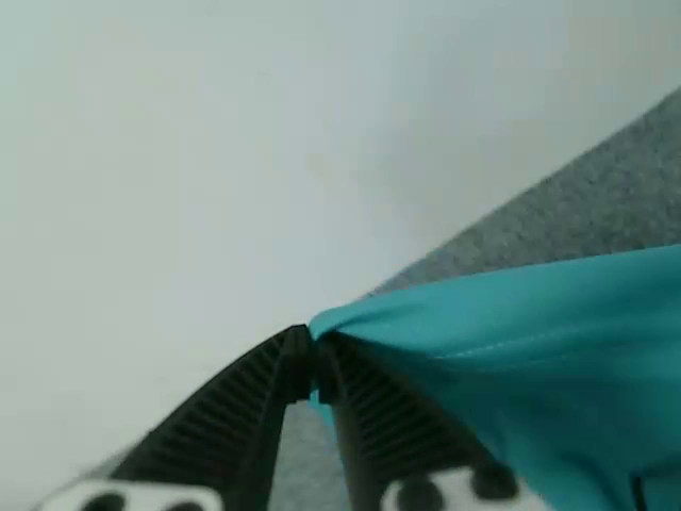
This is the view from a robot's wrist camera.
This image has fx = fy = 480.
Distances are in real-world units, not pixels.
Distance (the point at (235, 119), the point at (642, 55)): 0.335 meters
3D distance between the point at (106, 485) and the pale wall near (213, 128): 0.296 meters
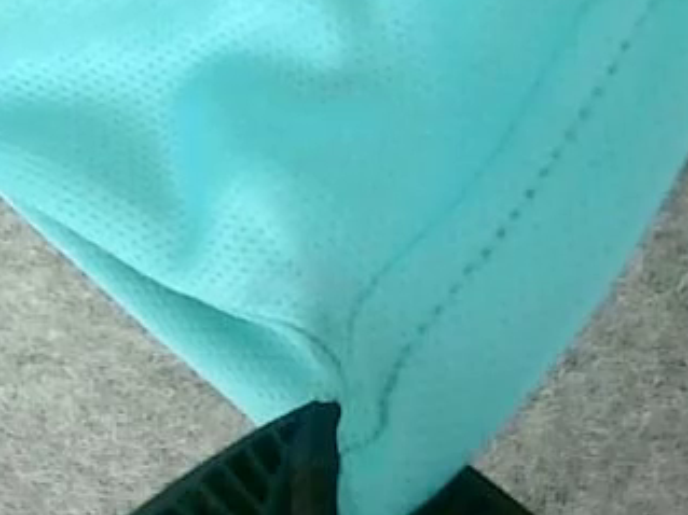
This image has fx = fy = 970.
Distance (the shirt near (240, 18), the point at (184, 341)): 0.052 meters
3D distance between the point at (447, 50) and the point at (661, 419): 0.080 meters
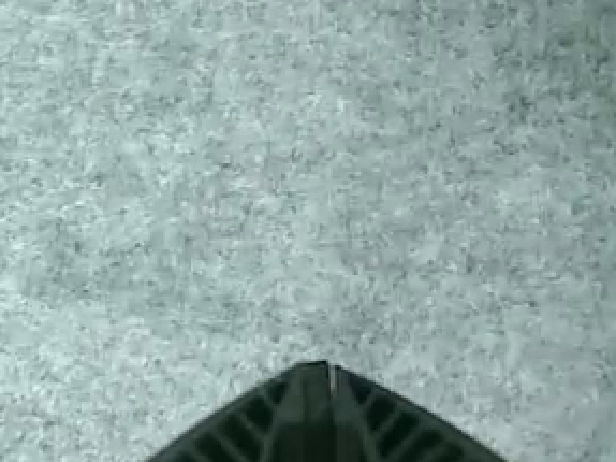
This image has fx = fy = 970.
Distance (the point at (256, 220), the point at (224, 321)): 0.025 meters
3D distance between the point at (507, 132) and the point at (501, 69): 0.015 meters
